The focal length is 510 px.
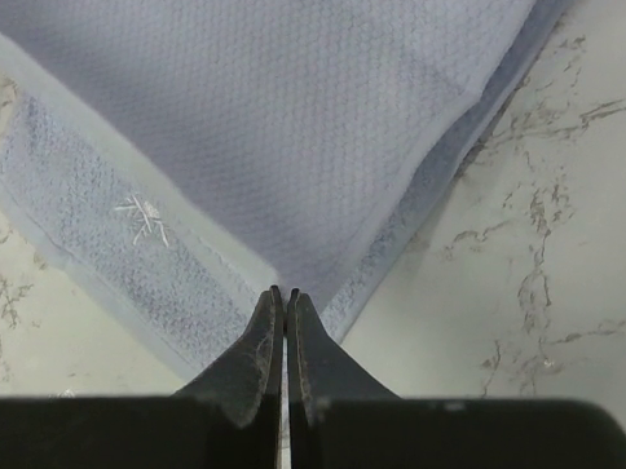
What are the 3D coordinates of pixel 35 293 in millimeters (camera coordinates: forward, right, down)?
(277, -156, 34)

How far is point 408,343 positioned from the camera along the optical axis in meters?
0.205

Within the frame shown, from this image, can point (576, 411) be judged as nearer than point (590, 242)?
Yes

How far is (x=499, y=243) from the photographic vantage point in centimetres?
19.6

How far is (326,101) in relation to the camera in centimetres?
20.5

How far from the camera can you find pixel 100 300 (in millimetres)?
261

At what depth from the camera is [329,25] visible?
21.1 cm

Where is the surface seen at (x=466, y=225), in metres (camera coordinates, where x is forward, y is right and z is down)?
(0.200, 0.060, -0.004)

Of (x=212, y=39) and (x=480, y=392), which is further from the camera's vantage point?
(x=212, y=39)

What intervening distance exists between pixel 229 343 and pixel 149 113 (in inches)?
4.30

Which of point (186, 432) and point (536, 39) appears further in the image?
point (536, 39)

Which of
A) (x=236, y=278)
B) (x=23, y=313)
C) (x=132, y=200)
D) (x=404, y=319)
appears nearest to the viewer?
(x=404, y=319)

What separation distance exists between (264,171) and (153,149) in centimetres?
4.8

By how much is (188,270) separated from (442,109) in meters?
0.137

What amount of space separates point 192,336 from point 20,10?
185 mm

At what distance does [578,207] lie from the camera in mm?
187

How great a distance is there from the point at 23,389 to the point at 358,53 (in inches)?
9.96

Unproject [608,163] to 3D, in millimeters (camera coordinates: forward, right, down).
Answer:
(185, 106, -26)

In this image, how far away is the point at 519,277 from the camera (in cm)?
19.3

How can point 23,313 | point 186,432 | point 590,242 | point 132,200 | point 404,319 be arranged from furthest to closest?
point 23,313 → point 132,200 → point 404,319 → point 590,242 → point 186,432

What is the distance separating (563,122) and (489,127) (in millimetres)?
26

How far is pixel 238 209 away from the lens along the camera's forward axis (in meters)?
0.193

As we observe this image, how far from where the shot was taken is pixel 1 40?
0.685ft
